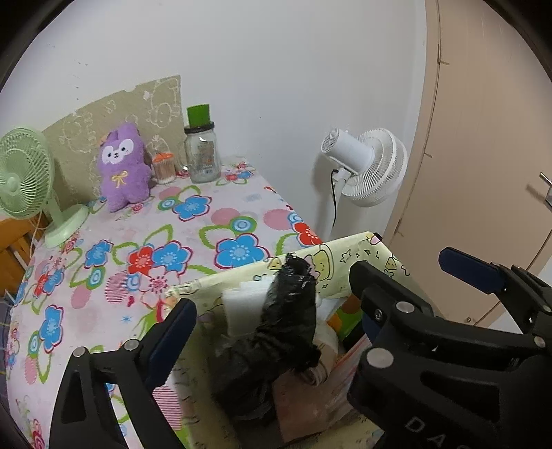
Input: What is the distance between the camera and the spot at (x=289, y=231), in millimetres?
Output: The camera is 351 mm from the spot at (x=289, y=231).
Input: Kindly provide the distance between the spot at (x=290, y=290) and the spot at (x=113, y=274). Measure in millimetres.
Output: Estimated: 314 mm.
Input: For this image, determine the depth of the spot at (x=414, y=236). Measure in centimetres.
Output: Maybe 105.5 cm.
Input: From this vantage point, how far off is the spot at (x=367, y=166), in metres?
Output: Close to 0.607 m.
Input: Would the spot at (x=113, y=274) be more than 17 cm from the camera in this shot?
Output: yes
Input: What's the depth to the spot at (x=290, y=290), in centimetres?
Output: 12.2 cm, roughly.
